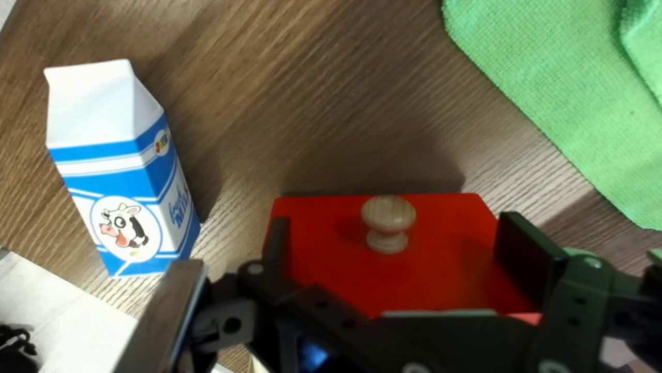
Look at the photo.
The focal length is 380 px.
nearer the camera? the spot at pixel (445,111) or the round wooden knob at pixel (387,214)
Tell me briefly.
The round wooden knob at pixel (387,214) is the nearer one.
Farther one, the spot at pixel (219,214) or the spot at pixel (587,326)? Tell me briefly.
The spot at pixel (219,214) is the more distant one.
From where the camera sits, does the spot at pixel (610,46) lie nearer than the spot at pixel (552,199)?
yes
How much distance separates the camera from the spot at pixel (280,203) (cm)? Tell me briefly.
About 20.9 centimetres from the camera.
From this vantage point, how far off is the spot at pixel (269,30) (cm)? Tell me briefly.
Looks like 18.1 centimetres.
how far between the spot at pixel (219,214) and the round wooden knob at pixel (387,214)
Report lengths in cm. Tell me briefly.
About 11.5 centimetres, straight-line.
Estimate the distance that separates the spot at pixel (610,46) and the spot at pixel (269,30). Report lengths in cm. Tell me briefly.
About 16.3 centimetres apart.
